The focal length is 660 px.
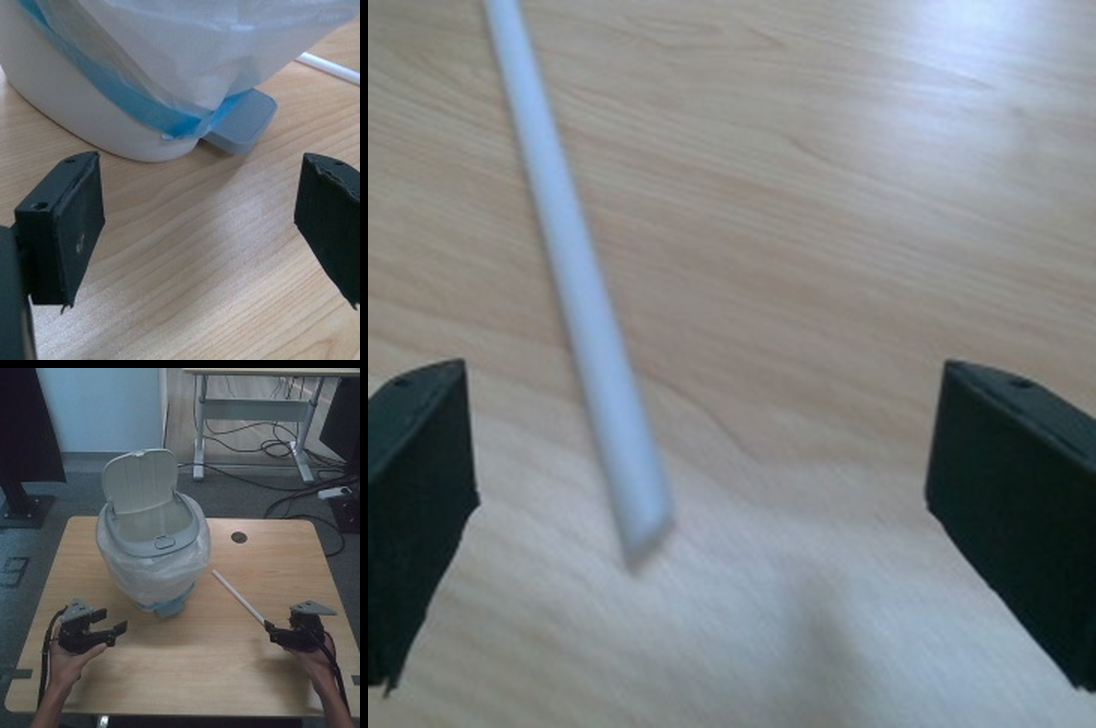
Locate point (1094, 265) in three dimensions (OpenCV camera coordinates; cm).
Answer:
(9.9, -2.7, 19.6)

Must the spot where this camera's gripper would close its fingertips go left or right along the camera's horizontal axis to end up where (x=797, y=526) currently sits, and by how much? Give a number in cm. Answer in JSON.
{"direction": "right", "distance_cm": 2.0}

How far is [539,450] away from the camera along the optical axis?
0.150 metres

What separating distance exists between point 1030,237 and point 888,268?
0.144ft

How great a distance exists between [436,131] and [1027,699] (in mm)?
220

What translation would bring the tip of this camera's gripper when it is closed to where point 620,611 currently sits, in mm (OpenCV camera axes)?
(-16, 44, 21)

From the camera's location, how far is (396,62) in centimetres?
22.5

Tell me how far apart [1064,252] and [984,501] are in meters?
0.131

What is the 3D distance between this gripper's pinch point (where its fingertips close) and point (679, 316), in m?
0.065

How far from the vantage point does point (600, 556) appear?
0.139 meters

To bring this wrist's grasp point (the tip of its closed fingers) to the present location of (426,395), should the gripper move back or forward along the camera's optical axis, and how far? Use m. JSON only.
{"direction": "back", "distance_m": 0.031}

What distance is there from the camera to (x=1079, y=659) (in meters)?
0.076

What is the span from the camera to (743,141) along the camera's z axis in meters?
0.214

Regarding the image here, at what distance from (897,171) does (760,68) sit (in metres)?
0.065

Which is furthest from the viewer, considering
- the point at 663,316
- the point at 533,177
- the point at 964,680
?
the point at 533,177

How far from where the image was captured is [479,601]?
0.131 m

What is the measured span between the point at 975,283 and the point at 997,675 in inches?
3.91

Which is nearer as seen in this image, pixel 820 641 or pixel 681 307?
pixel 820 641

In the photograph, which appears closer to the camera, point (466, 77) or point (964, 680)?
point (964, 680)

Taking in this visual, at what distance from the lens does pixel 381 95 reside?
0.702 feet

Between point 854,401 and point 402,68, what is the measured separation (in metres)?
0.196

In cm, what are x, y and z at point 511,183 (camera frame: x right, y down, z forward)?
(-6.8, -5.6, 19.6)

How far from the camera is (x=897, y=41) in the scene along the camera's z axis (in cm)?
24.9

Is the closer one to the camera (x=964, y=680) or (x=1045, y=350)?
(x=964, y=680)

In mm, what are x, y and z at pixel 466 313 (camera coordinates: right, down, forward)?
(-71, -13, 169)

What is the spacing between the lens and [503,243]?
18.3 centimetres

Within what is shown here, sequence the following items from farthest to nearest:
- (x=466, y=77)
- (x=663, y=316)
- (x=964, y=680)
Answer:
(x=466, y=77)
(x=663, y=316)
(x=964, y=680)
